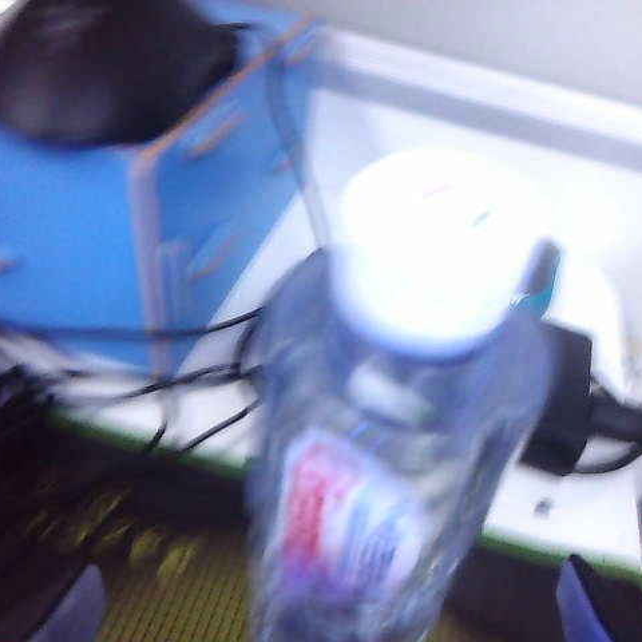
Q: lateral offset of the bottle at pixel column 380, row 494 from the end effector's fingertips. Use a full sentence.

Relative to the jaws, the side-to-side position of the bottle at pixel column 380, row 494 is 7 mm to the right.

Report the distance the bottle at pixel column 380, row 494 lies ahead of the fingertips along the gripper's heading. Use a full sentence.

The axial distance from the jaws to the bottle at pixel column 380, row 494 is 15 mm.

